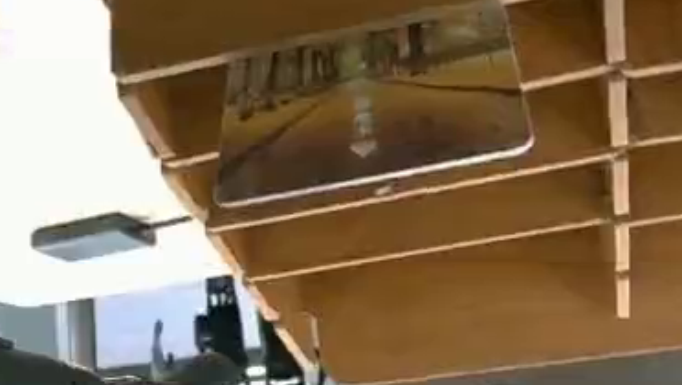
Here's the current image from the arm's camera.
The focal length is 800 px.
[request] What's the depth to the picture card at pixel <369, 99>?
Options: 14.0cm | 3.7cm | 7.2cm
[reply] 14.0cm
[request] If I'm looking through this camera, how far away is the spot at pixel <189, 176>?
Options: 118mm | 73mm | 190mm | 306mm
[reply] 190mm
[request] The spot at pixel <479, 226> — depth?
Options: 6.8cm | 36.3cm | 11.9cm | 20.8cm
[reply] 20.8cm
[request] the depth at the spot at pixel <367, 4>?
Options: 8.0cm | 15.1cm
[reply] 15.1cm
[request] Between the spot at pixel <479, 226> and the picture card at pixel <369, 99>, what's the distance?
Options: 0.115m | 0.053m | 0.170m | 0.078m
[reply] 0.078m
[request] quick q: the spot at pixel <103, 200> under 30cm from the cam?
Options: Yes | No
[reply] No
